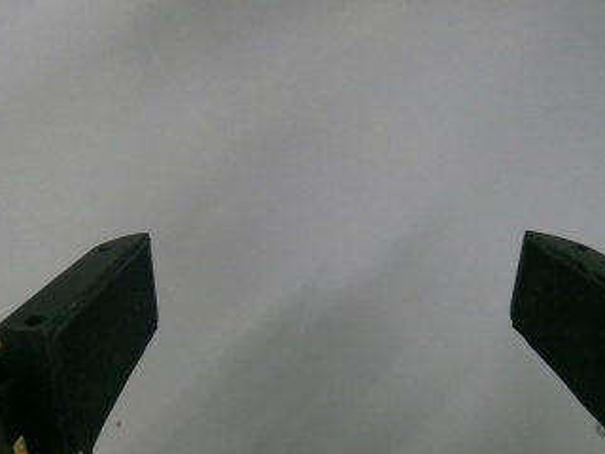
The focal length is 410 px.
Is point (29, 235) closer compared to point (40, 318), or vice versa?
point (40, 318)

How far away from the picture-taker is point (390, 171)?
164mm

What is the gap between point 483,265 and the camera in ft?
0.467

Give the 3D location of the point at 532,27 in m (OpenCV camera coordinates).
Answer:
(0.107, -0.093, 0.192)

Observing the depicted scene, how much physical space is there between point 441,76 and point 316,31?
6.8 centimetres

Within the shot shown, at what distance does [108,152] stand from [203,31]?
8.6 cm

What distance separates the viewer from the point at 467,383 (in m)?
0.126

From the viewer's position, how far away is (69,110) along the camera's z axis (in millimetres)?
201

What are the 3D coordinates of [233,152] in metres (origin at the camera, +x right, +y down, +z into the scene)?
(-0.030, -0.033, 0.177)

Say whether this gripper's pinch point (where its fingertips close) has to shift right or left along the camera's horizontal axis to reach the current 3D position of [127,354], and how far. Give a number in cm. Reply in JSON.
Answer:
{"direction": "left", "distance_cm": 4.2}

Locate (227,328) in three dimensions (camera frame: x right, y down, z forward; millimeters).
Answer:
(-26, 35, 141)

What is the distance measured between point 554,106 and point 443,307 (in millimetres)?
100

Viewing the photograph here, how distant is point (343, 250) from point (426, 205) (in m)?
0.036

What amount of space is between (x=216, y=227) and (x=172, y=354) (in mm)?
50

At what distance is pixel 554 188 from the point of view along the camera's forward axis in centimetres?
15.3

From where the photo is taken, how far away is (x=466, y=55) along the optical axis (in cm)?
18.9

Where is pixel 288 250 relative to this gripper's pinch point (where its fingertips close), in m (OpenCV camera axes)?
(-0.012, 0.002, 0.040)

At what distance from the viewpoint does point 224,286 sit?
5.85 inches

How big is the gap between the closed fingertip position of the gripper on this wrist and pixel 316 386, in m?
0.047

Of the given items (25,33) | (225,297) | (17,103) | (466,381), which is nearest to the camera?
(466,381)

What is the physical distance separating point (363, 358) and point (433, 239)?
49mm

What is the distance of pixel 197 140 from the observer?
0.182 m

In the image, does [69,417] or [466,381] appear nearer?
[69,417]

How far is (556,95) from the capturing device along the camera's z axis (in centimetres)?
17.3

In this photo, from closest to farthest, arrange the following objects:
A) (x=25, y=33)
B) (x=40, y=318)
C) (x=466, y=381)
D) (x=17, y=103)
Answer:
1. (x=40, y=318)
2. (x=466, y=381)
3. (x=17, y=103)
4. (x=25, y=33)

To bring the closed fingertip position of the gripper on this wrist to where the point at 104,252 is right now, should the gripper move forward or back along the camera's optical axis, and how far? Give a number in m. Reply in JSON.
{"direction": "back", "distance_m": 0.029}

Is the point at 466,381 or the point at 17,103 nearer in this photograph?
the point at 466,381
